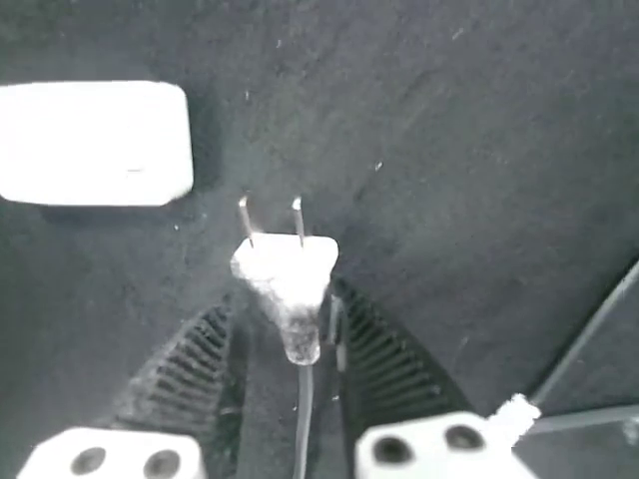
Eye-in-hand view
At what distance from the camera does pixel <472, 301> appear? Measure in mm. 148 millimeters
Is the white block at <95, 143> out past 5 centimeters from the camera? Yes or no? yes
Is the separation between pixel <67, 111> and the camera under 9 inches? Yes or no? yes
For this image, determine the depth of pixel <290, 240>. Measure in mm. 129 millimeters
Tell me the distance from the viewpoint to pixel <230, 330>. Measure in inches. 4.2 inches
